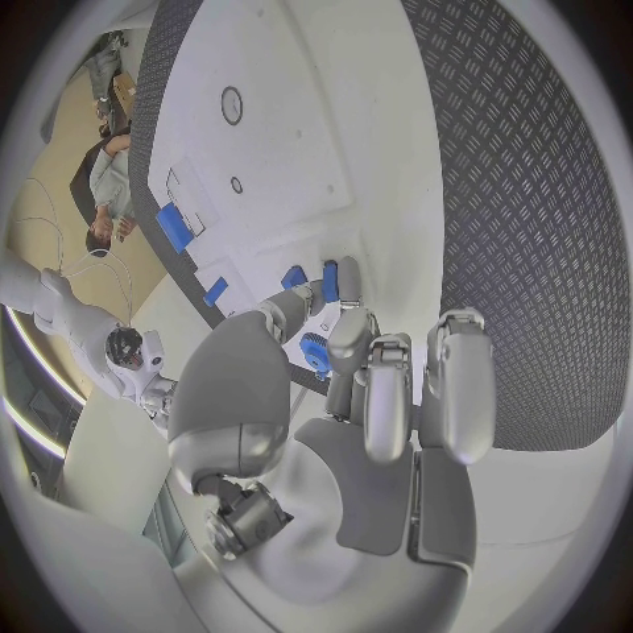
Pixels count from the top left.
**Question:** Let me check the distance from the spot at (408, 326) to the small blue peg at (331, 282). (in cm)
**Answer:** 7.4 cm.

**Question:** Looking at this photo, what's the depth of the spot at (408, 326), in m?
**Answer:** 0.141 m.

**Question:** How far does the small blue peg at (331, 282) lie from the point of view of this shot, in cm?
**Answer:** 12.2 cm.

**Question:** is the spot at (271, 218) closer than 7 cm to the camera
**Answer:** No.

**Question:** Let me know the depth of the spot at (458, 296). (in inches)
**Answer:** 4.2 in.

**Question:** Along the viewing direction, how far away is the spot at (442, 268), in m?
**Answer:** 0.097 m.

